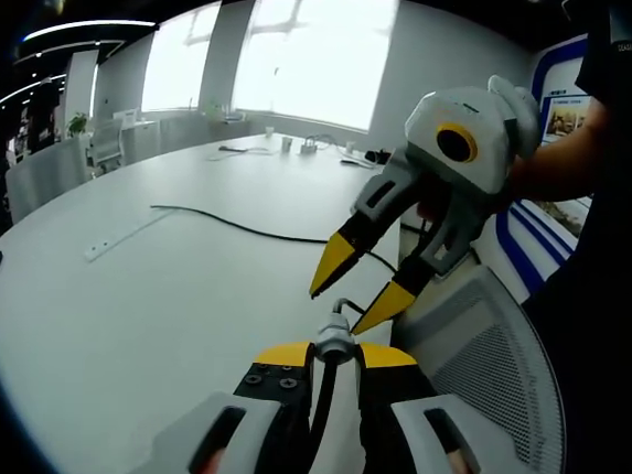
> How far away from the viewer does the spot at pixel (385, 276) sit?
(A) 18.3 in (B) 2.0 in (C) 8.8 in (D) 4.2 in
A
> How far away from the viewer does the spot at pixel (278, 313) sit?
(A) 21.4 in (B) 13.4 in
B
> How far away from the viewer does the spot at pixel (260, 278) sit?
(A) 27.5 in (B) 9.1 in (C) 48.0 in (D) 15.8 in
D
> How far away from the viewer does the spot at pixel (409, 232) sit?
(A) 39.9 in (B) 152.7 in (C) 62.4 in (D) 97.6 in
D
> How far away from the viewer does the spot at pixel (249, 52) sit?
(A) 52.8 in (B) 87.3 in
B
> How far away from the viewer does the spot at pixel (453, 127) sit?
(A) 0.6 in (B) 4.0 in (C) 1.1 in (D) 2.1 in
B
> how far away is the spot at pixel (393, 107) from the camera in this shot
(A) 37.9 in (B) 75.7 in (C) 151.0 in
B
